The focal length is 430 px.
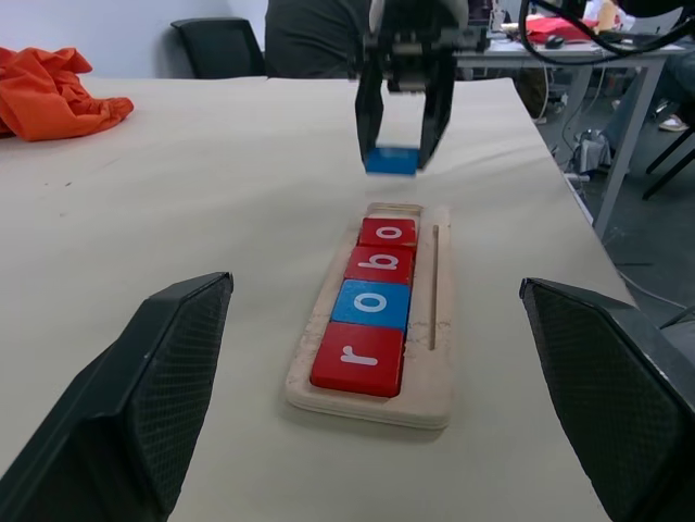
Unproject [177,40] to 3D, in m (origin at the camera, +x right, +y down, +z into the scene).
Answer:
(-0.469, -0.622, 1.172)

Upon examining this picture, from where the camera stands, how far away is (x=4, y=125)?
0.445m

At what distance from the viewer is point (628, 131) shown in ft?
5.072

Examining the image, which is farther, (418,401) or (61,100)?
(61,100)

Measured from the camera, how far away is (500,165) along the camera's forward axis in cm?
35.8

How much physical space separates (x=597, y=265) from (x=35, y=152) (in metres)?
0.503

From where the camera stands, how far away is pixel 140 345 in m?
0.064

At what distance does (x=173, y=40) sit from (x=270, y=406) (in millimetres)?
1275

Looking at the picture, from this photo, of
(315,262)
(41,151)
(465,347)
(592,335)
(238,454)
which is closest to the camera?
(592,335)

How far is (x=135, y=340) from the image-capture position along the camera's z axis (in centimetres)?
6.5

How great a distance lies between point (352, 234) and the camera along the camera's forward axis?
258 mm

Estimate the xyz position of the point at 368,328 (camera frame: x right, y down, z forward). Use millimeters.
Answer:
(9, 26, 175)

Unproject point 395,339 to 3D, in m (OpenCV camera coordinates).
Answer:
(0.019, 0.030, 0.168)

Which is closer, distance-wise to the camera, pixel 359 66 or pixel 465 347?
pixel 465 347

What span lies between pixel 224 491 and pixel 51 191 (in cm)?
31.6

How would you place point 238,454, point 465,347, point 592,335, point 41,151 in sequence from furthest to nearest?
point 41,151 → point 465,347 → point 238,454 → point 592,335

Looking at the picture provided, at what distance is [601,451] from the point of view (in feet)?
0.237

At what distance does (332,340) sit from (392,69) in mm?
192

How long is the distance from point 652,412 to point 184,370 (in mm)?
73

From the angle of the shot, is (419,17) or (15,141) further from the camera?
(15,141)

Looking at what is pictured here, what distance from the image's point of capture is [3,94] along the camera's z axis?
410mm

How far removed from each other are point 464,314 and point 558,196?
0.164 meters

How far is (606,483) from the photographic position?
7.0 cm
